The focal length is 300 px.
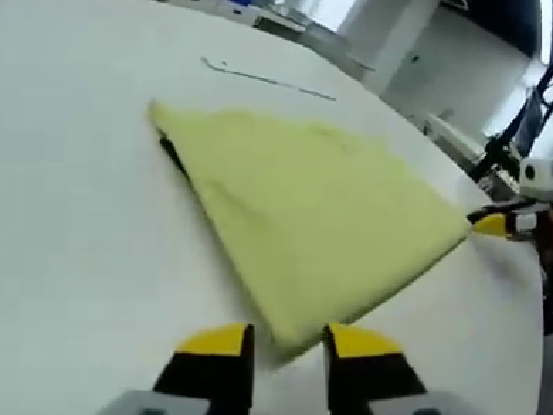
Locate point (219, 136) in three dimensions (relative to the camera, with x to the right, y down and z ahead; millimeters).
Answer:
(-49, -60, 247)

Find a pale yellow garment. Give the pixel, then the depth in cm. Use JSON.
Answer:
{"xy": [308, 215], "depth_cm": 22.0}

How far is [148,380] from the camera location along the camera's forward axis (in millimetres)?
96

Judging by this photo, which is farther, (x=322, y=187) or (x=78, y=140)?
(x=322, y=187)

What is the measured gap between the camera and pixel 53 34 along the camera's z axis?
27.1 centimetres

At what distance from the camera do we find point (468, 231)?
0.373 meters

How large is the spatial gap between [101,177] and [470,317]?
31.8cm

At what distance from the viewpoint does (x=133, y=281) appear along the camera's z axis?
12.5 centimetres

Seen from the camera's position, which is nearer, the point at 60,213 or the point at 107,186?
the point at 60,213

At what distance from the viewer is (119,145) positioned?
18.7cm

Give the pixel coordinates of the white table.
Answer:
(3, 224)

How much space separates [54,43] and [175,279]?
354 mm

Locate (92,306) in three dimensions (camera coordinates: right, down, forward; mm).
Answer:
(-78, 43, 105)

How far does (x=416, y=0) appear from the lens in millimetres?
3350

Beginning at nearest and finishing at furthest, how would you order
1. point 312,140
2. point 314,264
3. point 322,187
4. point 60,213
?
point 60,213 < point 314,264 < point 322,187 < point 312,140

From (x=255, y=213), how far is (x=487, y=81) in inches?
209.78

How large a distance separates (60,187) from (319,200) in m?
0.190

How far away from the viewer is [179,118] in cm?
24.5

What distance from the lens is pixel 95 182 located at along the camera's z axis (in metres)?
0.154
